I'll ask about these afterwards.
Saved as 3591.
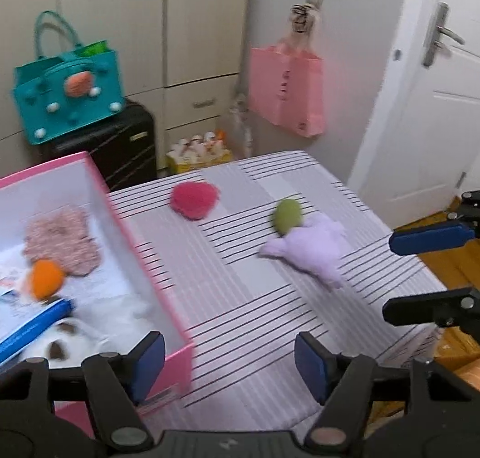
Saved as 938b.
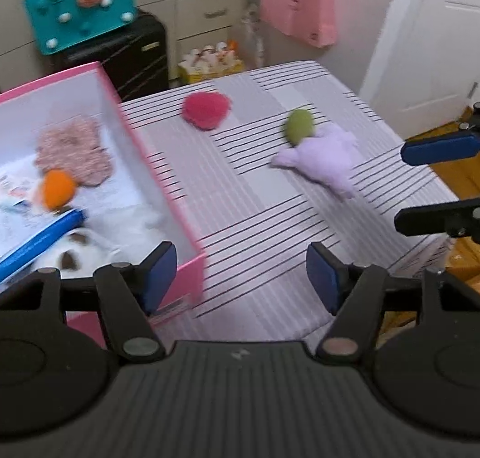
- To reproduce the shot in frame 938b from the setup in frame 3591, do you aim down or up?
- down
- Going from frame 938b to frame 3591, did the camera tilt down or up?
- up
